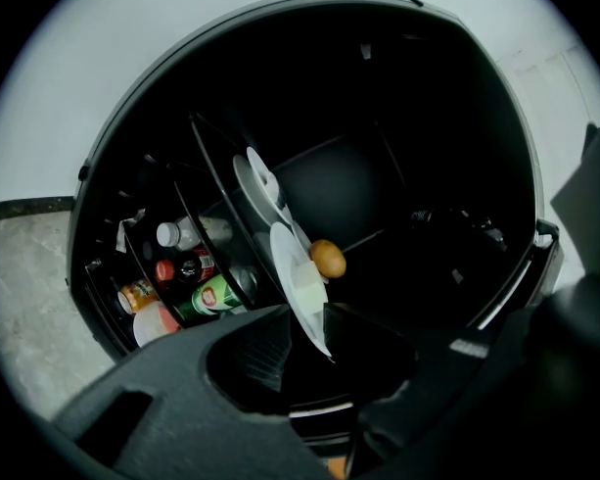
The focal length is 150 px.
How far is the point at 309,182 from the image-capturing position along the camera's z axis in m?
0.362

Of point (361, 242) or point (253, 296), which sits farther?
point (361, 242)

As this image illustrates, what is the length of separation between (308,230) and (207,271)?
0.848 feet

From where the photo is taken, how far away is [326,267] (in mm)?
274

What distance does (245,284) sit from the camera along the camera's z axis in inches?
9.09

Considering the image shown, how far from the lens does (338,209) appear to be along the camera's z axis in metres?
0.376

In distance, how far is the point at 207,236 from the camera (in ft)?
0.526

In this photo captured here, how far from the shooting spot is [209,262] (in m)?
0.247

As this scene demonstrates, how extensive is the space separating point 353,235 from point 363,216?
60mm

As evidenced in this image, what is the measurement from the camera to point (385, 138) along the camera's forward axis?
318 millimetres

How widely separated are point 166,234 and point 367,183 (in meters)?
0.456

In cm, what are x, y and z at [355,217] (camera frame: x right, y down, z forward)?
(15.0, -5.9, 38.0)

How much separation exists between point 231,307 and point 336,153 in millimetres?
415

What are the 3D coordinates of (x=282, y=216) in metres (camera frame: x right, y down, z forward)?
(-0.026, -0.034, 0.215)

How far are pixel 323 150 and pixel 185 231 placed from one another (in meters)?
0.362

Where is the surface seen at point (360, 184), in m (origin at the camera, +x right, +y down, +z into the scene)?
(0.160, -0.146, 0.358)

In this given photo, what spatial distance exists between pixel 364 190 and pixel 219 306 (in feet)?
1.368

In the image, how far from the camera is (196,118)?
3.71 inches

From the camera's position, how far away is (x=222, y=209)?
0.366 metres
